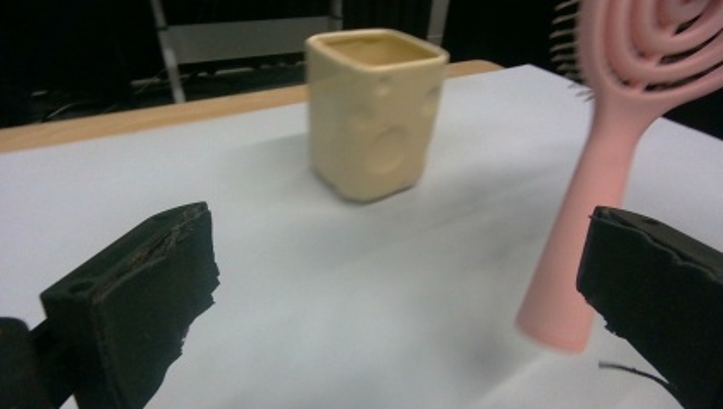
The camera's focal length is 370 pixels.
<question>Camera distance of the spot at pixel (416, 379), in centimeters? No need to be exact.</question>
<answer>19 centimeters.</answer>
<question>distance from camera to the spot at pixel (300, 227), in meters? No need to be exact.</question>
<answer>0.27 meters.</answer>
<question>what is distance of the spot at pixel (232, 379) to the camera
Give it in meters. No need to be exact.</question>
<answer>0.18 meters.</answer>
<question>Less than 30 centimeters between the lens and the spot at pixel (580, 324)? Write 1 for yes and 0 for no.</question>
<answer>1</answer>
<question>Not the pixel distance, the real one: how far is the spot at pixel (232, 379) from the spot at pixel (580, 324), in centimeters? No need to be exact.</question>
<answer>16 centimeters.</answer>
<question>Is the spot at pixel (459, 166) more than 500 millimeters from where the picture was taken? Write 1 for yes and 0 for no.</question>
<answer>0</answer>
